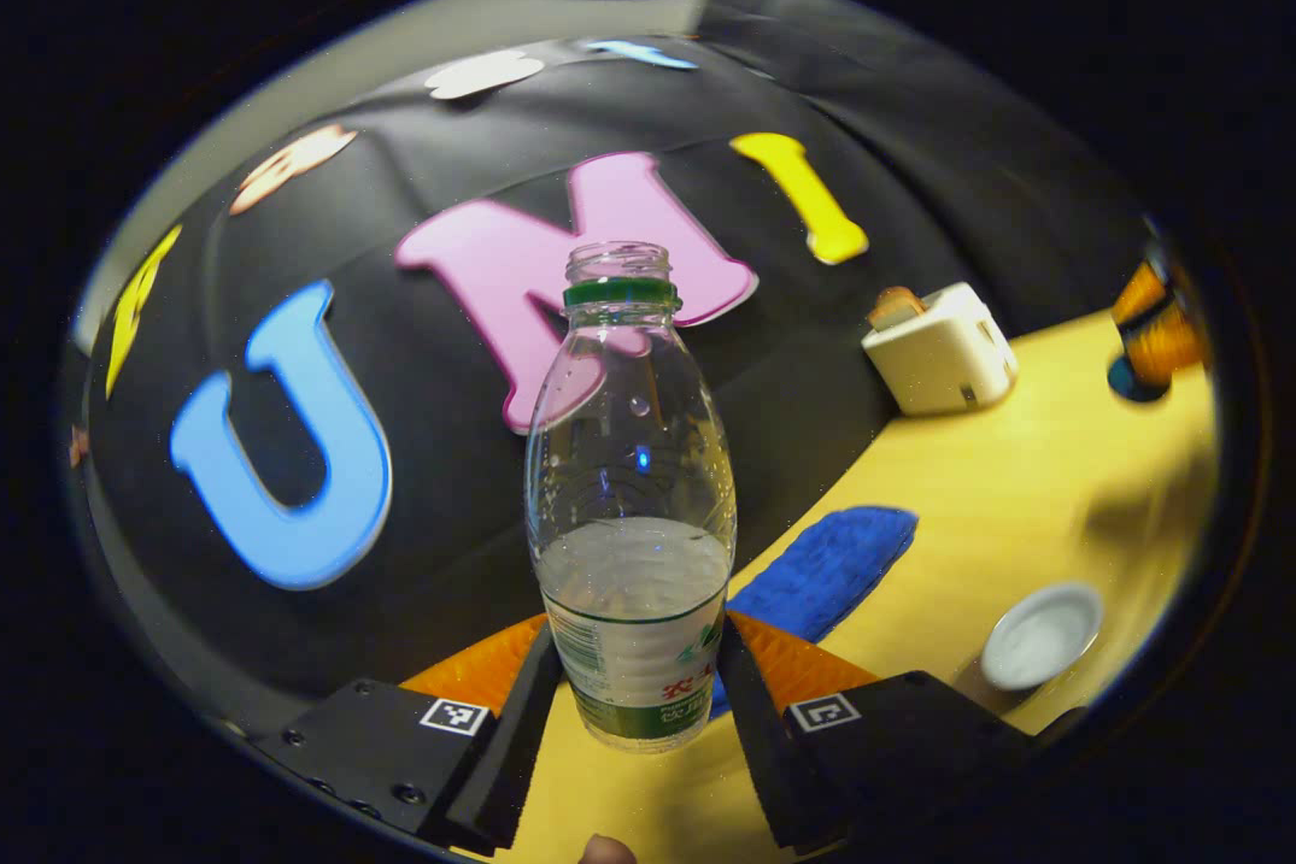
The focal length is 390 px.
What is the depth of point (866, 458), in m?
0.513
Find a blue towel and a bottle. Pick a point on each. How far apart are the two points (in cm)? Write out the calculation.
Blue towel: at (799, 597), depth: about 32.6 cm
Bottle: at (628, 474), depth: about 8.6 cm
Difference across the image: about 23.2 cm
Depth difference = 32.6 - 8.6 = 24.0 cm
Distance = sqrt(difference across the image^2 + depth difference^2) = sqrt(23.2^2 + 24.0^2) = 33.4 cm
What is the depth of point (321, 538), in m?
0.321
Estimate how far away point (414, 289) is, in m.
0.350
